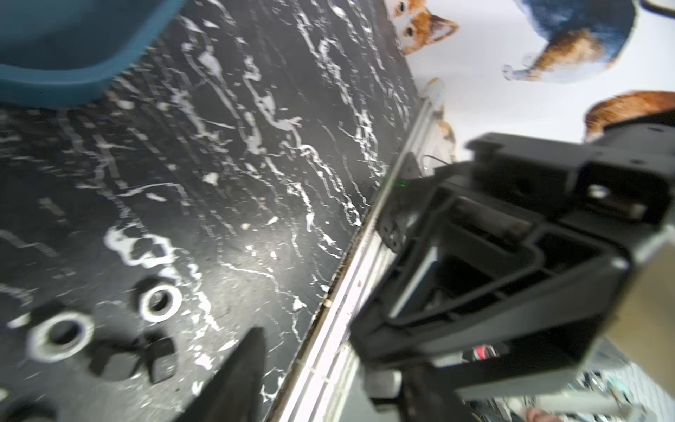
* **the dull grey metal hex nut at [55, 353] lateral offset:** 158 mm left.
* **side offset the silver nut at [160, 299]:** 124 mm left.
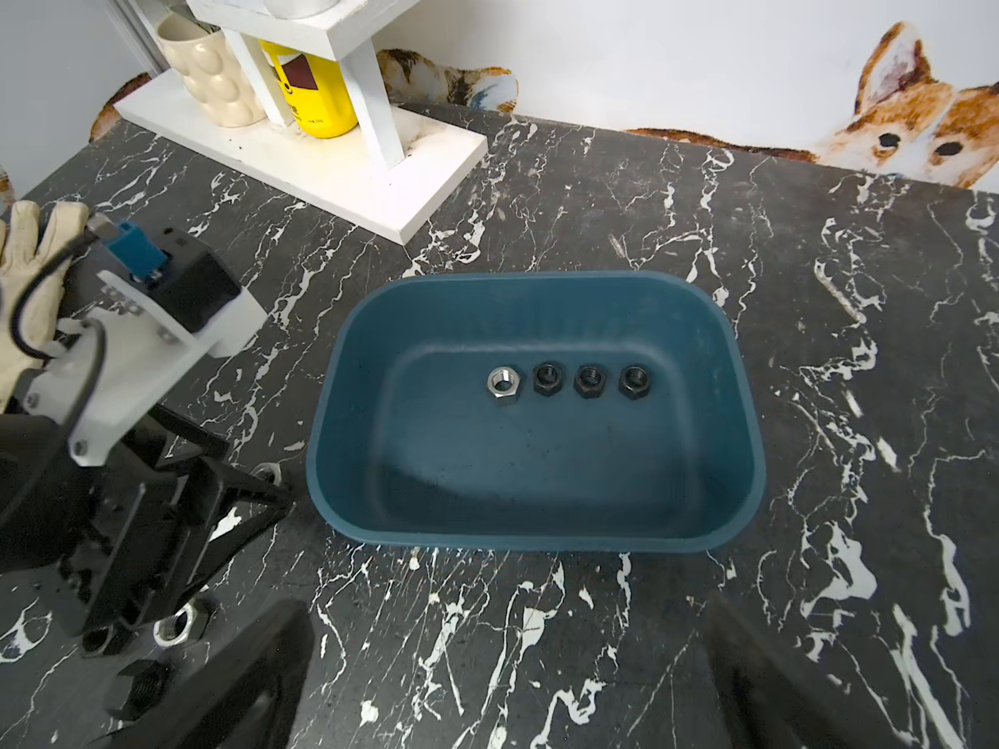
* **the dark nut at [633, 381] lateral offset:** 88 mm right.
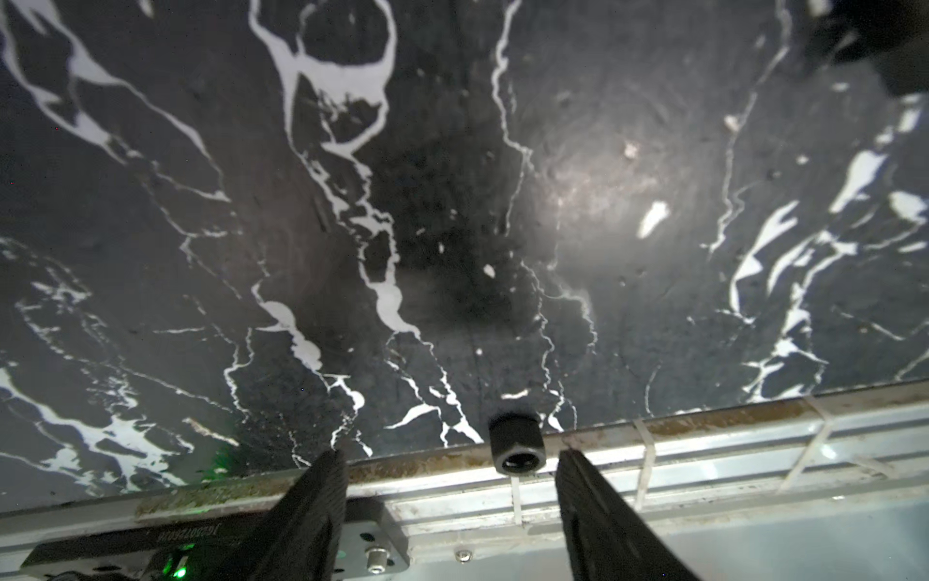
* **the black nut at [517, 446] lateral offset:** 24 mm right.
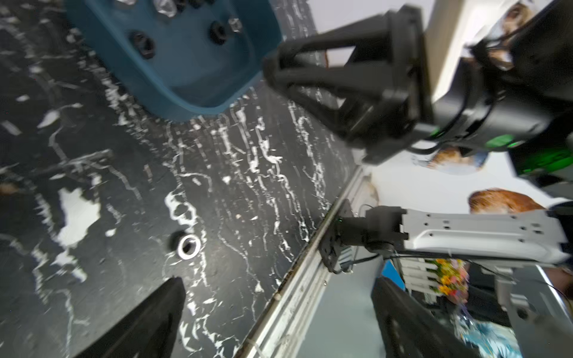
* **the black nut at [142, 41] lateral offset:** 141 mm left.
